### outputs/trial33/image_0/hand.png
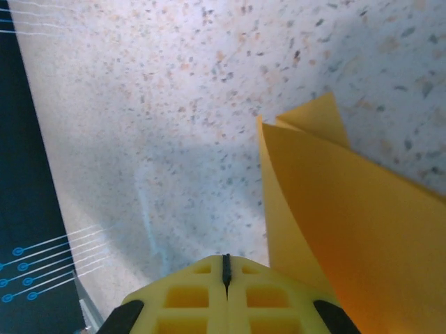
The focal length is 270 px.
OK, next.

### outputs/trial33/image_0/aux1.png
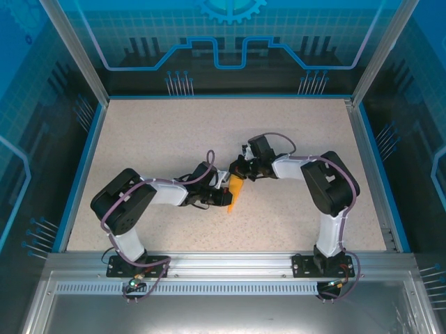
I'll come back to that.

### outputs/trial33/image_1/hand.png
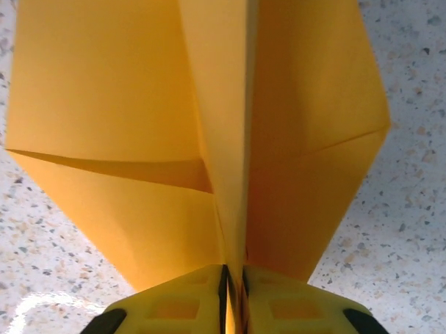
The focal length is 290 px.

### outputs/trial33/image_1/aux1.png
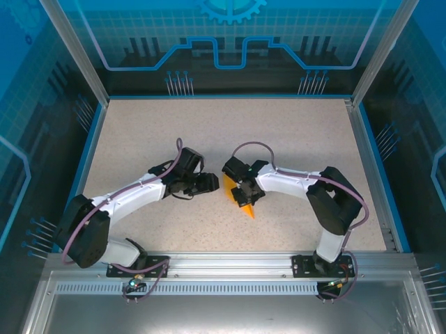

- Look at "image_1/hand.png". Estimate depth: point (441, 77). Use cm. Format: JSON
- {"result_cm": 8.9}
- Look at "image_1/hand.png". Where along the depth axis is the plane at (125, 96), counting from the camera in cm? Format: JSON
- {"result_cm": 8.1}
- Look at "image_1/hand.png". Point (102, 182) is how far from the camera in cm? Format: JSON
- {"result_cm": 8.5}
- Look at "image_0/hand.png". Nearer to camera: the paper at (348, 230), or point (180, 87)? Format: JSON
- {"result": "paper at (348, 230)"}
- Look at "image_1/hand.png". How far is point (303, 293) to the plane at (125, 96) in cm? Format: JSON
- {"result_cm": 7.0}
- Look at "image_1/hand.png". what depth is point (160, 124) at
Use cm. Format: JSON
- {"result_cm": 8.3}
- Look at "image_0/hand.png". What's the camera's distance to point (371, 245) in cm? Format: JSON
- {"result_cm": 7.6}
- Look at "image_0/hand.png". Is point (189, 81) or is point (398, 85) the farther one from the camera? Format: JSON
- {"result": "point (189, 81)"}
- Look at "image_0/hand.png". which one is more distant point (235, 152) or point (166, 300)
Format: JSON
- {"result": "point (235, 152)"}
